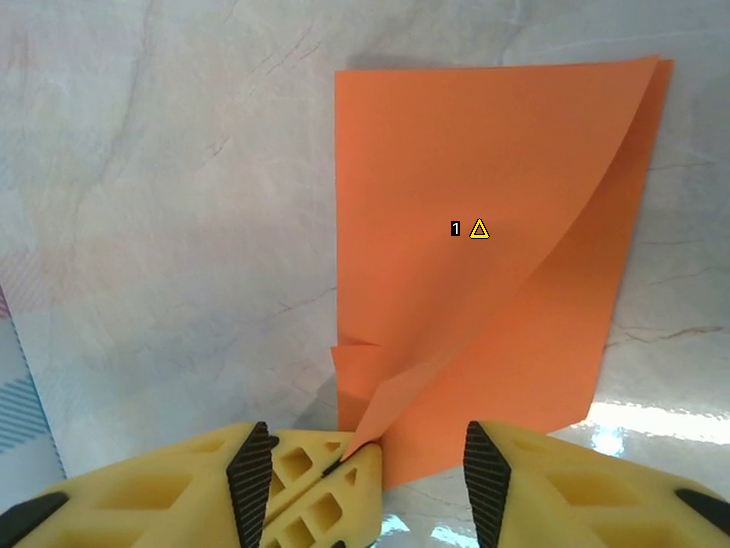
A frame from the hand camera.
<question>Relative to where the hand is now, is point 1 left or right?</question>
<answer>right</answer>
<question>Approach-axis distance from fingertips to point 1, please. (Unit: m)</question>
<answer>0.057m</answer>
